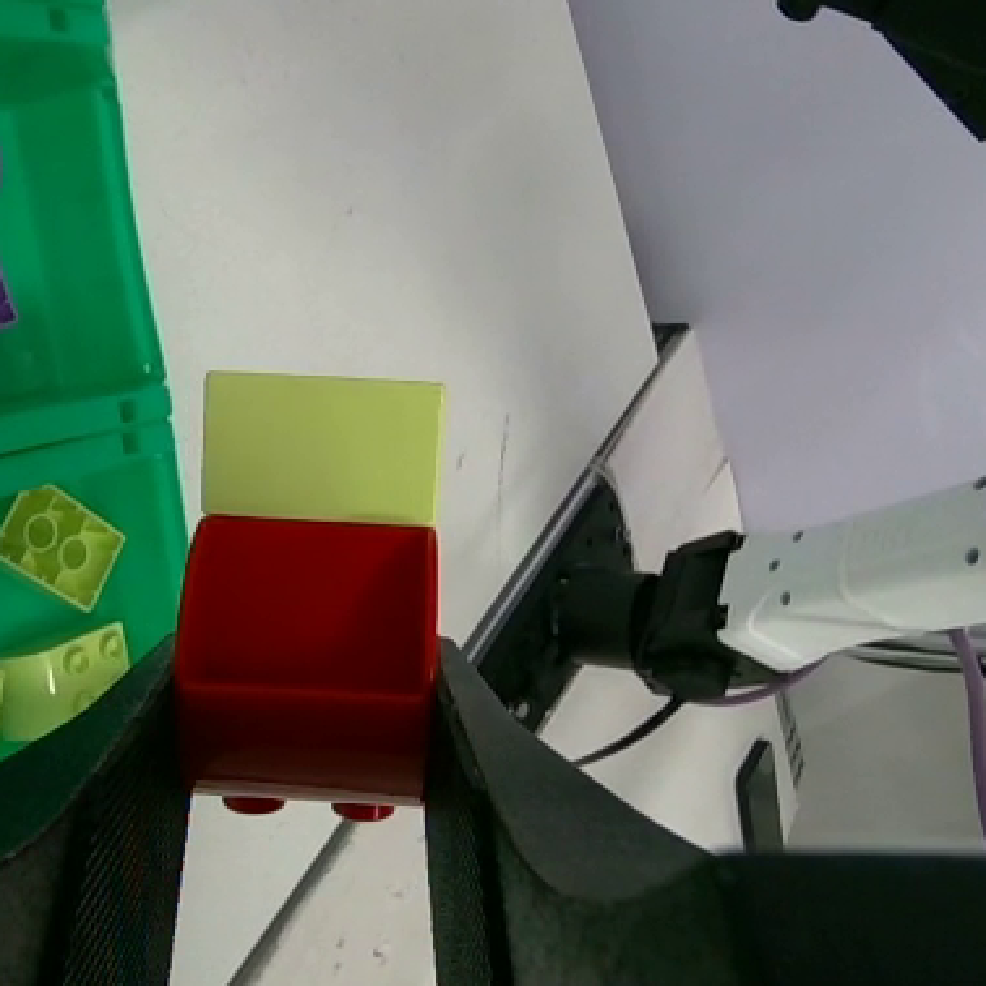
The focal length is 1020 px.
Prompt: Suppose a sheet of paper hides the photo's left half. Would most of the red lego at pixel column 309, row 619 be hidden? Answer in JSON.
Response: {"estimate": "yes"}

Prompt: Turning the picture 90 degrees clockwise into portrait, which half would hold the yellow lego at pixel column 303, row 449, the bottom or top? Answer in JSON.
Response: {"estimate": "top"}

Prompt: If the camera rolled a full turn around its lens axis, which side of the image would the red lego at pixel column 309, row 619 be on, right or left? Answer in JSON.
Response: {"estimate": "left"}

